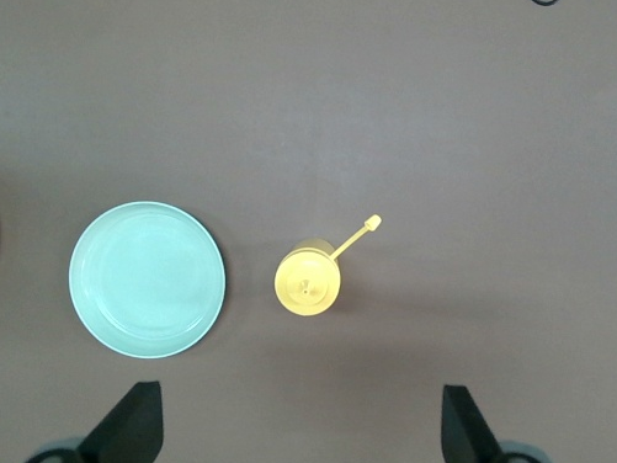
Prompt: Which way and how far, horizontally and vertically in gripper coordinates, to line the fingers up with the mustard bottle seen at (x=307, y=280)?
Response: left 0.015 m; down 0.024 m

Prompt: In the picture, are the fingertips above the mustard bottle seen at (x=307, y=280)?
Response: no

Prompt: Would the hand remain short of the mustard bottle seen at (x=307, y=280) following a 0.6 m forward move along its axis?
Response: no

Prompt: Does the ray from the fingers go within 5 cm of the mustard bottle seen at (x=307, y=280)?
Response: yes

